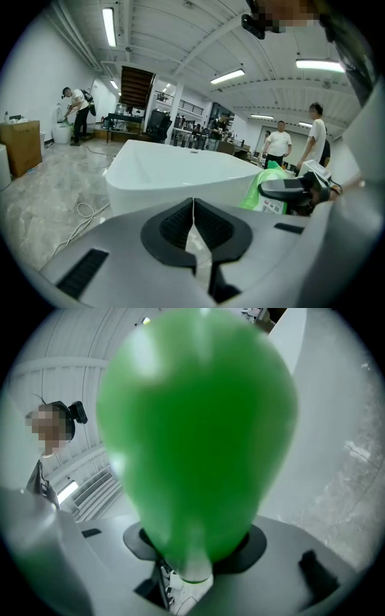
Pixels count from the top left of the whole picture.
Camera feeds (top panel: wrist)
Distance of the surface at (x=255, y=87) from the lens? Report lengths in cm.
Approximately 210.0cm
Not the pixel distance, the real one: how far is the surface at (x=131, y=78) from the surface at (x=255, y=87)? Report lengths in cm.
Approximately 461.8cm
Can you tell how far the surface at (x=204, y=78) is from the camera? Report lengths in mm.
Approximately 2825mm
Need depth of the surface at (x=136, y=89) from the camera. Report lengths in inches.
Approximately 128.7in
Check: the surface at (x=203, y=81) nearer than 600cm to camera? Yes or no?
Yes
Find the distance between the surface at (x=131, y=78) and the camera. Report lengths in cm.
Approximately 268.4cm
